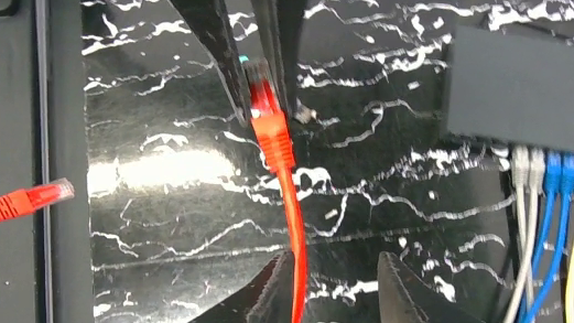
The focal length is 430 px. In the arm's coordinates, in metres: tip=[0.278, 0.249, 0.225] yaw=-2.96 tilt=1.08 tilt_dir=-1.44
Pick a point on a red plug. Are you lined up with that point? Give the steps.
Red plug: at (11, 206)
Where the gripper would land, going straight down: (314, 283)
Error right in the picture ≈ -0.169 m
Error up in the picture ≈ 0.036 m
Picture right, in the arm's axes = (cos(yaw), sin(yaw)) = (cos(-2.96), sin(-2.96)) = (-0.984, -0.181)
Picture up, in the arm's axes = (-sin(yaw), cos(yaw)) = (0.181, -0.984)
Move = error right * picture right + error up * picture up = -0.169 * (-0.984, -0.181) + 0.036 * (0.181, -0.984) = (0.173, -0.005) m
New position = tip + move = (0.278, 0.249) + (0.173, -0.005) = (0.451, 0.244) m
Length of the move = sqrt(0.173^2 + (-0.005)^2) = 0.173 m
Lined up (within 0.02 m)? 0.173 >= 0.02, so no
